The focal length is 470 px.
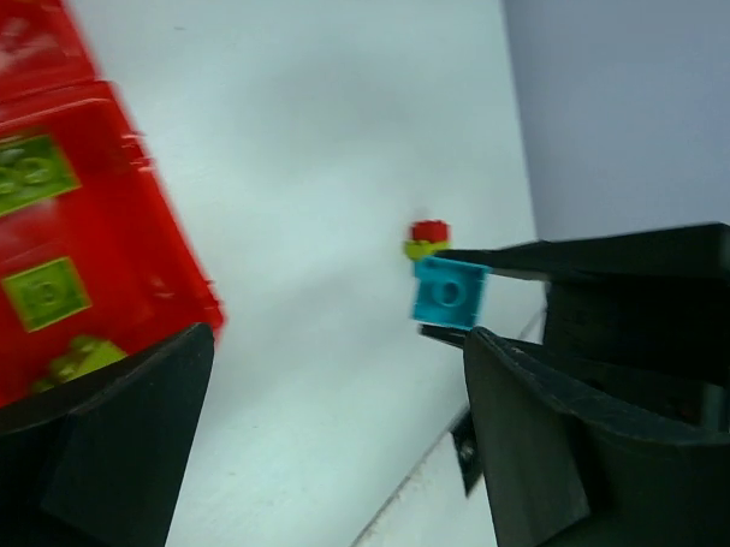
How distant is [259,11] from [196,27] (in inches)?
2.41

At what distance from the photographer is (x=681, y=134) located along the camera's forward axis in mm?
650

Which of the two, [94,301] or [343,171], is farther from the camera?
[343,171]

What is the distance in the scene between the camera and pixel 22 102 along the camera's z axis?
0.19 m

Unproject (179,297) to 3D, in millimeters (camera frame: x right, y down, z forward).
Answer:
(-110, 14, 274)

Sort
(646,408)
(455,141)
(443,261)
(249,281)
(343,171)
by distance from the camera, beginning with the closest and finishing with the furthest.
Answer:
(646,408)
(443,261)
(249,281)
(343,171)
(455,141)

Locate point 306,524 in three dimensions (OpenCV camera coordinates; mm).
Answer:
(-55, 234, 430)

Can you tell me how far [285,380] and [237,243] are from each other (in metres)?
0.13

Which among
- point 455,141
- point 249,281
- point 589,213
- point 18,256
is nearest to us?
point 18,256

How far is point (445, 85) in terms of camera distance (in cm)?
56.7

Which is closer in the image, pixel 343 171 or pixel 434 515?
pixel 343 171

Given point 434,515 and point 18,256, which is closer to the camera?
point 18,256

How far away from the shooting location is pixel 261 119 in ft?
1.23

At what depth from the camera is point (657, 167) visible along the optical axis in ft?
2.25

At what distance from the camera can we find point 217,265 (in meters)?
0.35

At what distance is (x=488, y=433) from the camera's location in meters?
0.12

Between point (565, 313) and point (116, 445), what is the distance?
224 millimetres

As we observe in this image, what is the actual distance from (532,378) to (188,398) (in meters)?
0.09

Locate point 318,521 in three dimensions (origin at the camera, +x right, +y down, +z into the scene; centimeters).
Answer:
(-4.5, 23.7, 44.2)

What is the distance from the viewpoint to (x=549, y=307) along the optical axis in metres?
0.26

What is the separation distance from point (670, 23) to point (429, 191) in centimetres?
38.7

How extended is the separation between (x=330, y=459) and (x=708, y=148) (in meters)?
0.63

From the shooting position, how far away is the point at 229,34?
35.1cm
